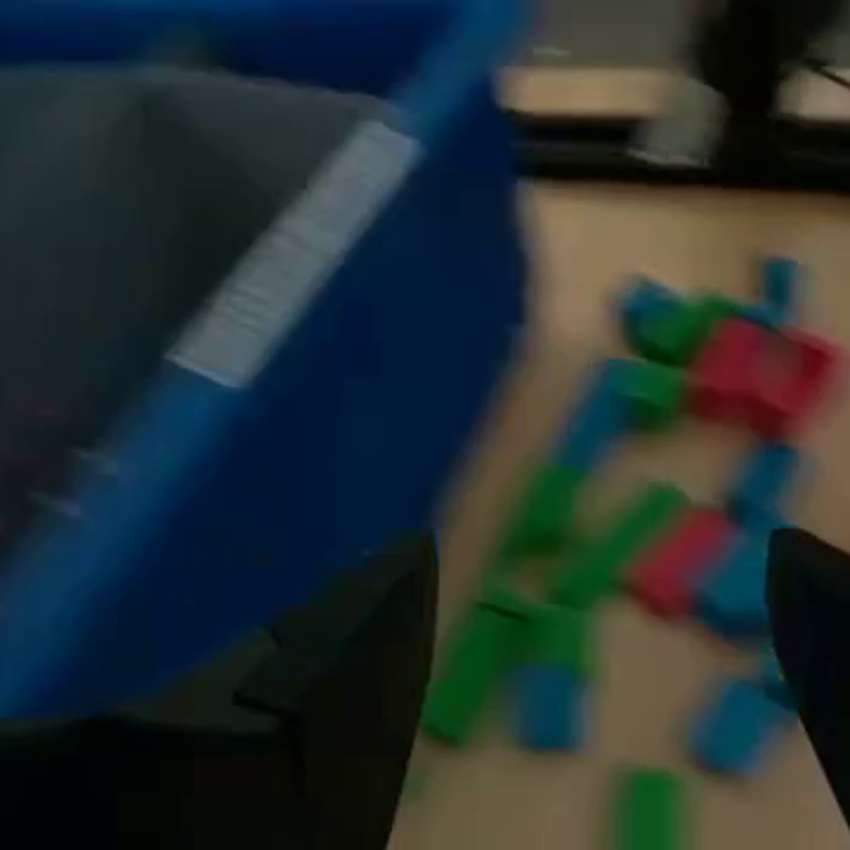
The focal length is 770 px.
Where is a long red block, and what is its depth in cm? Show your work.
Position in the image: (667, 574)
Endpoints: (648, 608), (715, 511)
Size in pixels = sqrt((715 - 648)**2 + (608 - 511)**2) = 118 px
Real size ~ 6.4 cm
Distance = focal length * real size / size in pixels = 770 * 6.4 / 118 = 41.8 cm
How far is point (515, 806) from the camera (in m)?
0.35
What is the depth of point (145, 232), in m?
0.44
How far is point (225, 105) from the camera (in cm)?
39.7
